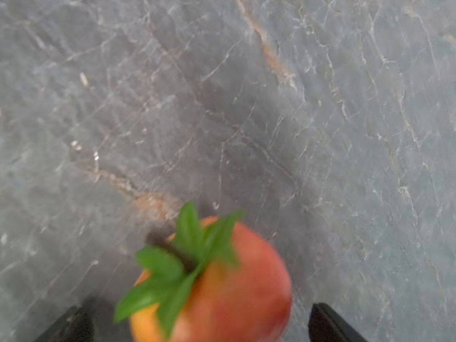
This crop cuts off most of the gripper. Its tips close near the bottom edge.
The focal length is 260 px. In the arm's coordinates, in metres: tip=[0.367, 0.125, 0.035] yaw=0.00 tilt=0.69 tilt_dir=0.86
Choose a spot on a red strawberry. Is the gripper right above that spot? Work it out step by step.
Red strawberry: pixel (211, 315)
Spot straight below the gripper: (196, 322)
Error right in the picture ~ -0.006 m (as if seen from straight overhead; perspective puts the point's pixel right of the landing spot)
Error up in the picture ~ 0.012 m
Picture right, in the arm's axes = (cos(yaw), sin(yaw)) = (cos(0.00), sin(0.00)) = (1.000, 0.000)
Picture up, in the arm's axes = (-sin(yaw), cos(yaw)) = (0.000, 1.000)
Move = error right * picture right + error up * picture up = -0.006 * (1.000, 0.000) + 0.012 * (0.000, 1.000) = (-0.006, 0.012) m
Goal = tip + move = (0.367, 0.125) + (-0.006, 0.012) = (0.361, 0.137) m
Length of the move = sqrt((-0.006)**2 + 0.012**2) = 0.013 m
Lined up (within 0.02 m)? 0.013 < 0.02, so yes
